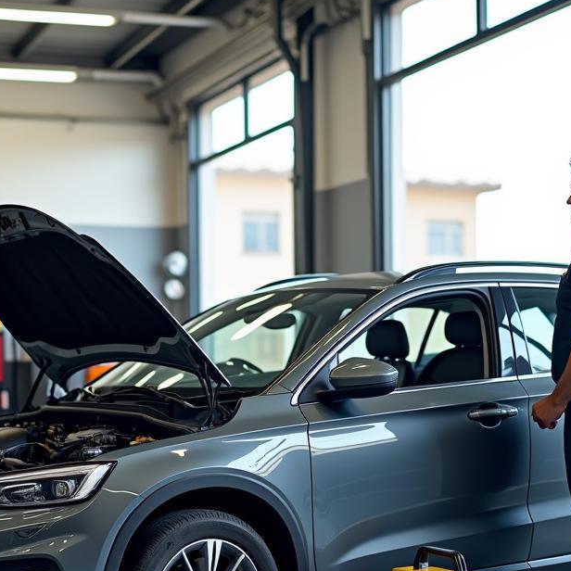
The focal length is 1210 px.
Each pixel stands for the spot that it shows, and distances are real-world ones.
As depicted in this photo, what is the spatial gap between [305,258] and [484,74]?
110 inches

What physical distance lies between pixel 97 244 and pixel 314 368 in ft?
3.01

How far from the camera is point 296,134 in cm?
1237

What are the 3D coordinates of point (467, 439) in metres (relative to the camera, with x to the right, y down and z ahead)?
(0.68, 0.58, 4.56)

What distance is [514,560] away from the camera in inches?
182

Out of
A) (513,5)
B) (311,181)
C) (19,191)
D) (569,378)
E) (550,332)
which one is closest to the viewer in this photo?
(569,378)

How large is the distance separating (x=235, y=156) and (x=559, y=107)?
6429 mm

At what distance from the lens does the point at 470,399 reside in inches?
181

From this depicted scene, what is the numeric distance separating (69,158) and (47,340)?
11.2 meters

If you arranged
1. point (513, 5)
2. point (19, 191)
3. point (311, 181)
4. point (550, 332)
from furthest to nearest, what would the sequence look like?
1. point (19, 191)
2. point (311, 181)
3. point (513, 5)
4. point (550, 332)

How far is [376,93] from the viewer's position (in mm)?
11170

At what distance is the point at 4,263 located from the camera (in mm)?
4671

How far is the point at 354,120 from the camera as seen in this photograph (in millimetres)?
11611

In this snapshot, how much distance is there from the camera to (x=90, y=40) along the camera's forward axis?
1527 centimetres

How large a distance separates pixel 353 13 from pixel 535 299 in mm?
6840

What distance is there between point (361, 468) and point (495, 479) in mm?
597

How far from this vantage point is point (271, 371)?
4.78 meters

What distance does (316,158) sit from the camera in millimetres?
12232

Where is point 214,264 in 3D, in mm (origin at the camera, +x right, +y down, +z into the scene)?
(-977, -287, 16643)

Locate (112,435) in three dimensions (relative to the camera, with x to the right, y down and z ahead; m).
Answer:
(-0.62, 0.54, 4.31)

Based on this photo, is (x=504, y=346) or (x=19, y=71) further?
(x=19, y=71)

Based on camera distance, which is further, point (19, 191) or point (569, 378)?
point (19, 191)

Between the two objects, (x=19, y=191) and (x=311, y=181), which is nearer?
(x=311, y=181)
